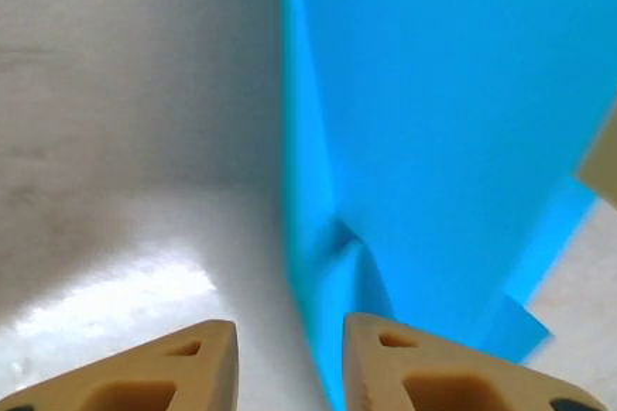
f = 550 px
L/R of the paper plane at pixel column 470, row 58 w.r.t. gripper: right
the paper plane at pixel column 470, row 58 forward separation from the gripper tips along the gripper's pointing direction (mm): 32
